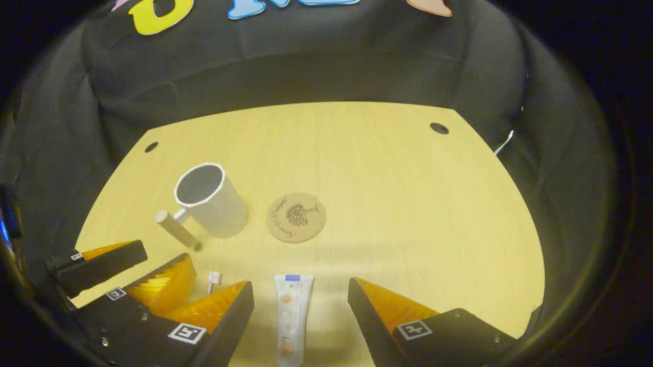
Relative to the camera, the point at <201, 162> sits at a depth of 16.1 inches.
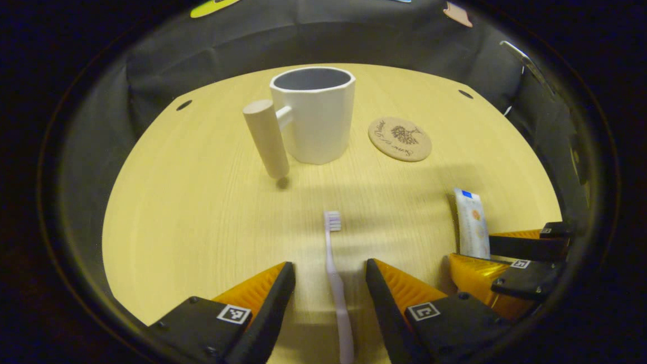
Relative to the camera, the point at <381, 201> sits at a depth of 6.9 inches.
